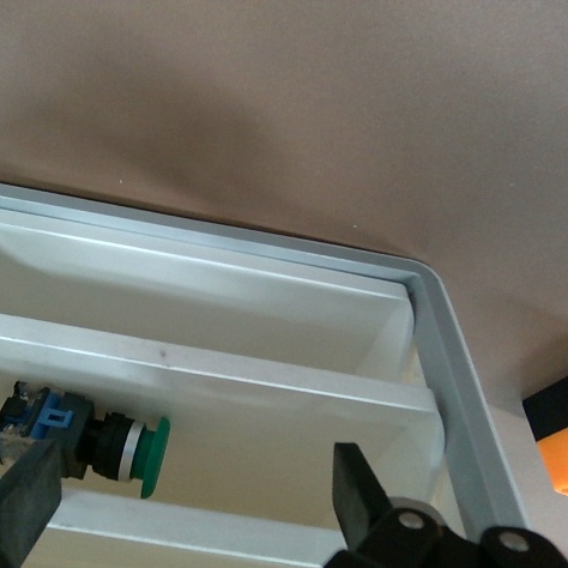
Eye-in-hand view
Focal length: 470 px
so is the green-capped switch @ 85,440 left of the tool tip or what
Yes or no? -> Yes.
